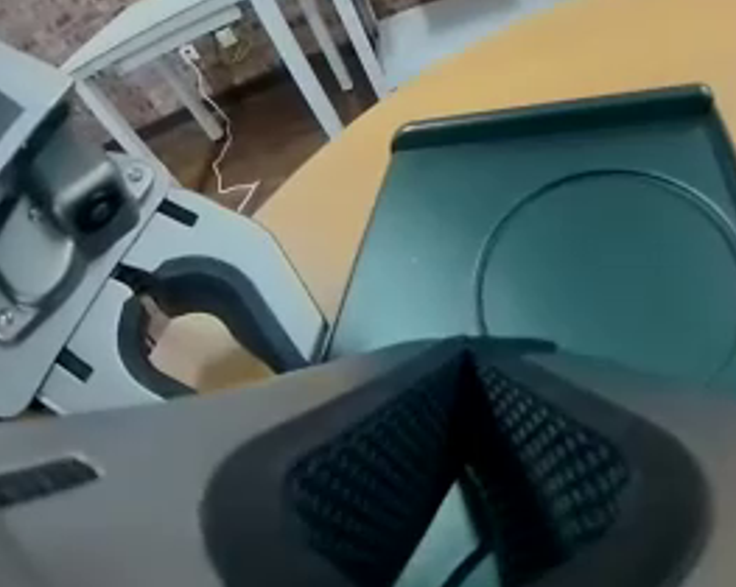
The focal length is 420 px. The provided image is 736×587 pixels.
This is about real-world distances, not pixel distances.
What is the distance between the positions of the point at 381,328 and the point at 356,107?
1.742m

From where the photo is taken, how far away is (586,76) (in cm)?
23.3

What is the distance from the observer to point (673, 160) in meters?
0.110

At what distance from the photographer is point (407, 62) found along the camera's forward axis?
1.441 metres

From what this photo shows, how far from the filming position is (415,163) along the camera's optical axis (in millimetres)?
162

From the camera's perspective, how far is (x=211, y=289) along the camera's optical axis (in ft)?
0.543

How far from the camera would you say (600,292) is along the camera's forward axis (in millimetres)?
109

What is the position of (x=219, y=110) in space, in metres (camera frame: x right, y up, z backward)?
(-0.858, 0.948, -2.188)

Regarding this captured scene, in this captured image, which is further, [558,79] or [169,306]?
[558,79]

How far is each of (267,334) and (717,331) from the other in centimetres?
13.9

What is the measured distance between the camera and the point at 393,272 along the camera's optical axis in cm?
14.4

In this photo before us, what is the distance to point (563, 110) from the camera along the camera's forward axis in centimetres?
13.0

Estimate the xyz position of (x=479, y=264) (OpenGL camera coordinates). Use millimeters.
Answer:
(34, 8, -130)

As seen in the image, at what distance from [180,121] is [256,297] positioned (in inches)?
103.17

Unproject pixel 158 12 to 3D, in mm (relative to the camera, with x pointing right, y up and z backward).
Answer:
(-759, 861, -1176)

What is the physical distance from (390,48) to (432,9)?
338 millimetres

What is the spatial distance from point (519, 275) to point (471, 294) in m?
0.015

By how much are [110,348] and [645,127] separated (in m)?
0.197

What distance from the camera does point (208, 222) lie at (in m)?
0.159

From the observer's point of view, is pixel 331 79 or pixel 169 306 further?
pixel 331 79

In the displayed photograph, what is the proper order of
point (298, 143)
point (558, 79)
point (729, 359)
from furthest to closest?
point (298, 143)
point (558, 79)
point (729, 359)

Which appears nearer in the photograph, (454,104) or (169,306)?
(169,306)

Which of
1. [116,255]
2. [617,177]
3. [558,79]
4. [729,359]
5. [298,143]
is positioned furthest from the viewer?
[298,143]
